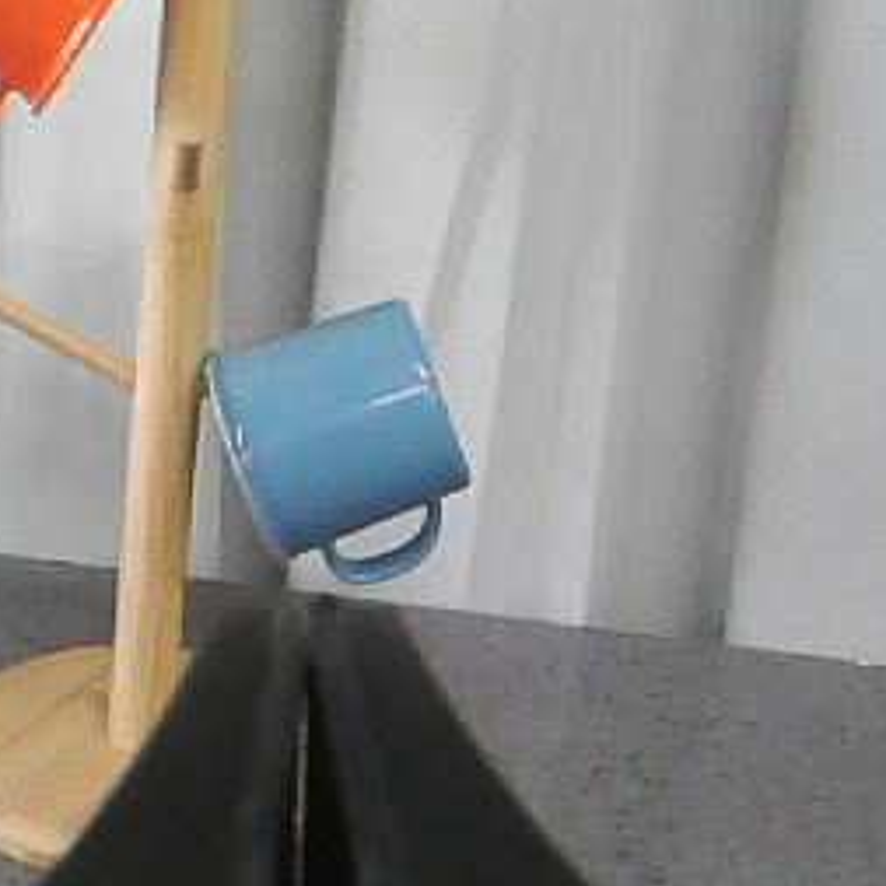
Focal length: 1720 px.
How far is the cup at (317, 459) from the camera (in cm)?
53.1
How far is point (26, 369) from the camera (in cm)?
72.2
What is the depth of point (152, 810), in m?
0.085
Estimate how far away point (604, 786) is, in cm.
59.8
